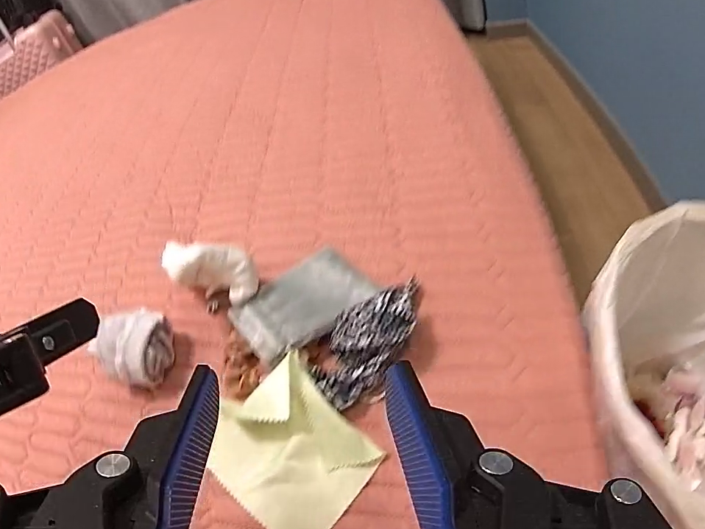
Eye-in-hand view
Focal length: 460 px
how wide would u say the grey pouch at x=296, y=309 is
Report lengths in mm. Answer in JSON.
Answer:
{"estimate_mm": 91}
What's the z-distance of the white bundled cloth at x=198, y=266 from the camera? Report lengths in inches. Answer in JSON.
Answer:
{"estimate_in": 12.0}
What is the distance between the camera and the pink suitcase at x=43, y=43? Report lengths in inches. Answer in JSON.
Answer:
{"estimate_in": 54.0}
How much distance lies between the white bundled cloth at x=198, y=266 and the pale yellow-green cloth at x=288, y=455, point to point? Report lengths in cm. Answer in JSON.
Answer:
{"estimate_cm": 13.7}
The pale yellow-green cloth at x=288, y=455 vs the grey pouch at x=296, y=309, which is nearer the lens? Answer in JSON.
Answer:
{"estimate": "pale yellow-green cloth"}
